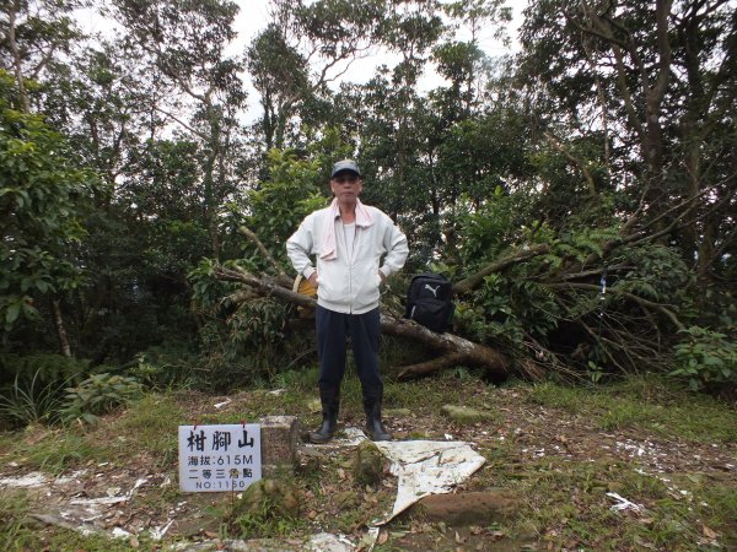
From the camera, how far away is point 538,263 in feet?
16.4

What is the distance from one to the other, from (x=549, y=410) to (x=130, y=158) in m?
9.49

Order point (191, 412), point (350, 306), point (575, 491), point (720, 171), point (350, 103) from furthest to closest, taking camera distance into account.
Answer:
point (350, 103) > point (720, 171) > point (191, 412) > point (350, 306) > point (575, 491)

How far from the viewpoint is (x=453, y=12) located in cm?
1220

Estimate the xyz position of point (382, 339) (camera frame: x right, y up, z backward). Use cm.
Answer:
(15, -68, -465)

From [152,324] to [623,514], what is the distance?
8844 mm

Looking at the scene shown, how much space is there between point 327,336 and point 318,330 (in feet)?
0.31

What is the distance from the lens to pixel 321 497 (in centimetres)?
229

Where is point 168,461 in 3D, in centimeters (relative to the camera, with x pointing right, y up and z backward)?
(-122, -114, -266)

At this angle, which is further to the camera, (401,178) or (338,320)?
(401,178)

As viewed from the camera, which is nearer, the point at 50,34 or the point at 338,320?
the point at 338,320

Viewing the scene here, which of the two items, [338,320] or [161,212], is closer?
[338,320]

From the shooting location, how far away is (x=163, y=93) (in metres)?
11.4

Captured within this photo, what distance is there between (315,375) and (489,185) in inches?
305

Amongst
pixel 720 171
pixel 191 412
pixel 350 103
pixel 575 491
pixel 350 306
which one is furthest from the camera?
pixel 350 103

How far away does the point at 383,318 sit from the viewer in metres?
4.25

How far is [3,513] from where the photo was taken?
205cm

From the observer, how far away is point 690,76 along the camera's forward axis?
8602 millimetres

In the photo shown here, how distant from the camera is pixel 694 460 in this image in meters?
2.84

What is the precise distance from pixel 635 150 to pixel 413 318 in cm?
740

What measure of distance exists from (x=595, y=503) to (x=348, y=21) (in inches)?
537

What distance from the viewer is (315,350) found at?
4.84 m

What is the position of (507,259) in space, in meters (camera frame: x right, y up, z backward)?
(1.55, 0.18, -4.83)
